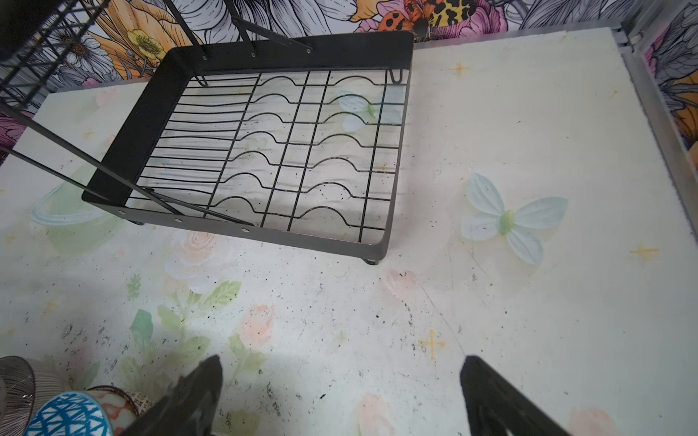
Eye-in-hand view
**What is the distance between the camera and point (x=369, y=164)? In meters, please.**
around 0.314 m

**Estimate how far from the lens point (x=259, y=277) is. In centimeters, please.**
around 31.3 cm

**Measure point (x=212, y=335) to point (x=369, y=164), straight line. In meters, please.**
around 0.278 m

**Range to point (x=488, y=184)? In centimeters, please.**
around 29.9 cm

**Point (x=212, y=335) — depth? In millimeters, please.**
around 298 mm

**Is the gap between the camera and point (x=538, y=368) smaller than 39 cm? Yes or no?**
yes

